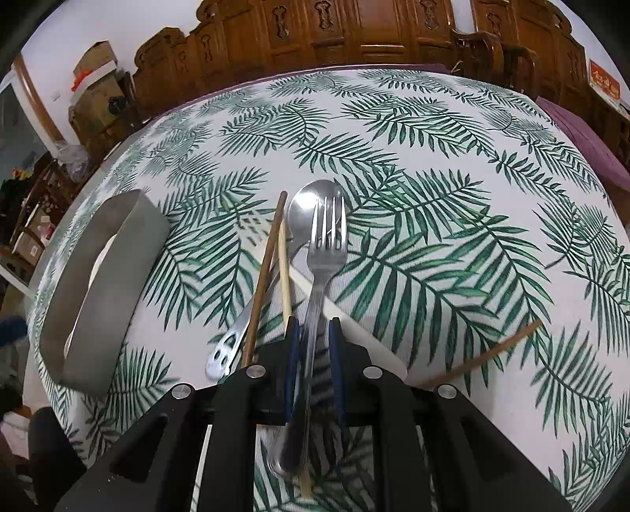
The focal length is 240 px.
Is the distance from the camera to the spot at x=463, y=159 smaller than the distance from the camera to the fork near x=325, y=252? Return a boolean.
False
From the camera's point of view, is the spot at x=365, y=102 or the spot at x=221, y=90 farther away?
The spot at x=221, y=90
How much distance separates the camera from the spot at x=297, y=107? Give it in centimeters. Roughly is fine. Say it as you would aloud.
Thirty-two centimetres
